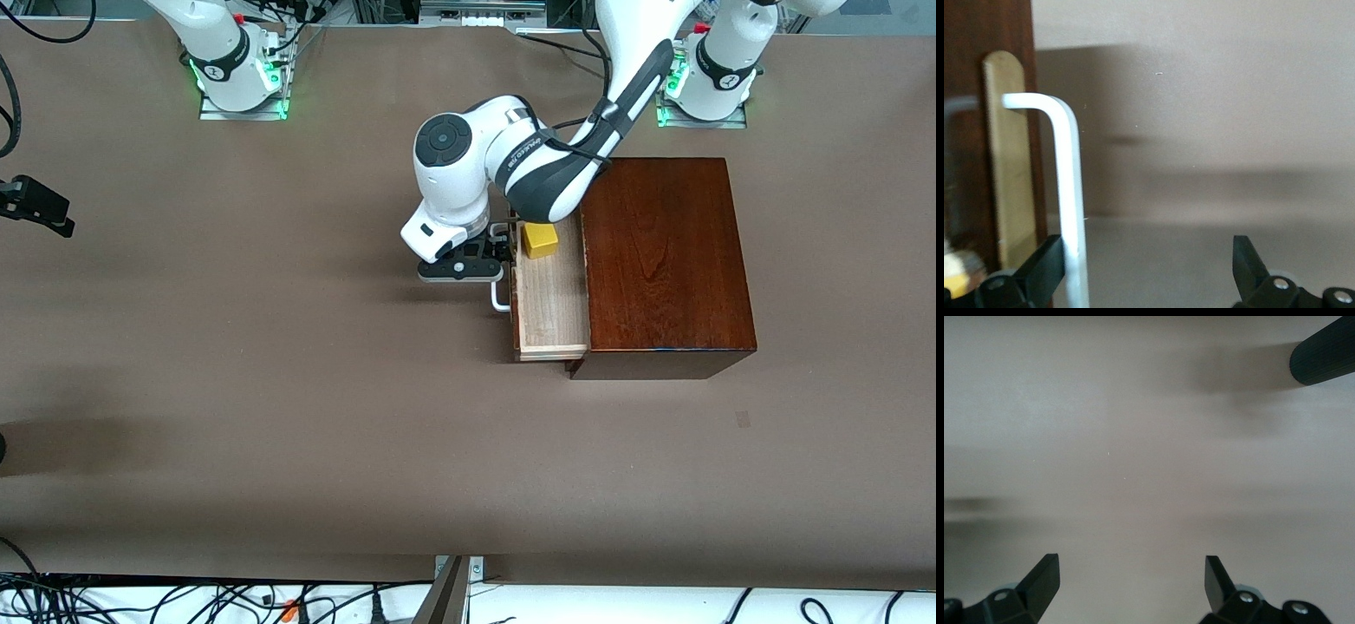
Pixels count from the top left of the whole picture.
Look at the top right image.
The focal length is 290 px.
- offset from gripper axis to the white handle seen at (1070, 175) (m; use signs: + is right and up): (-0.039, +0.043)
